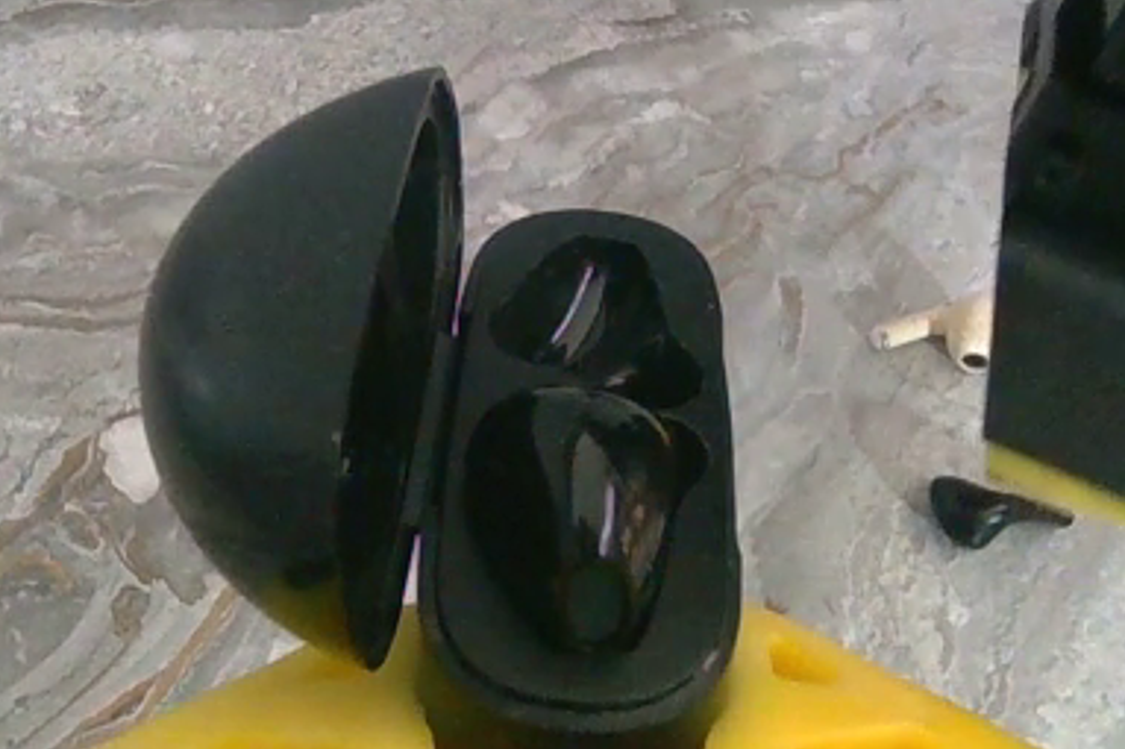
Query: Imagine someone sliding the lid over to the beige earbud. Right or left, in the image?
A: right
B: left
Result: A
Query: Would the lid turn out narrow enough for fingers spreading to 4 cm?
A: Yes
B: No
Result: A
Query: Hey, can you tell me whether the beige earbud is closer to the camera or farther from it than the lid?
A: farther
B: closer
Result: A
